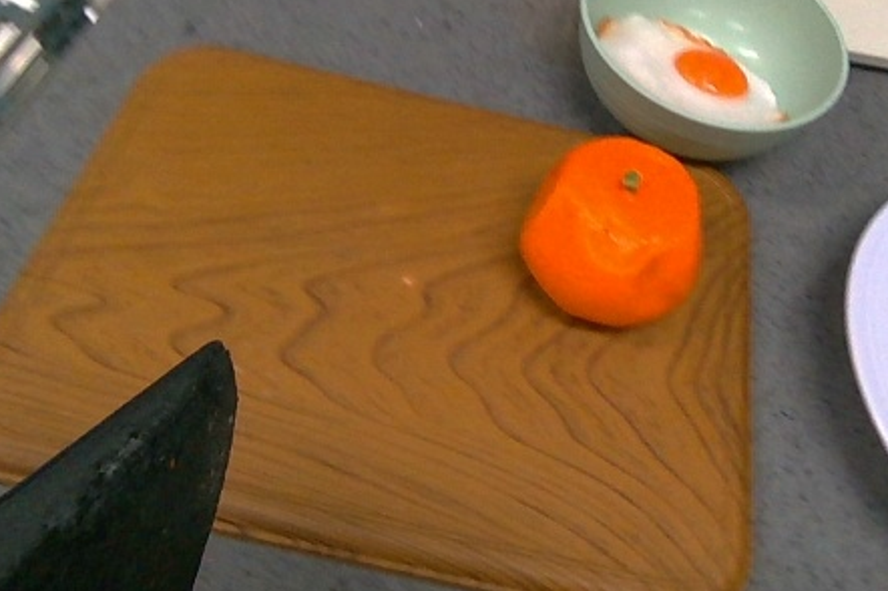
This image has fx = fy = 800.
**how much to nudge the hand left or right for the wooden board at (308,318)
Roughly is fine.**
Left by 0.08 m.

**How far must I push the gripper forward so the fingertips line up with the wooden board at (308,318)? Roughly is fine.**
0.18 m.

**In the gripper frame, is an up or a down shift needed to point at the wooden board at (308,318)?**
Down.

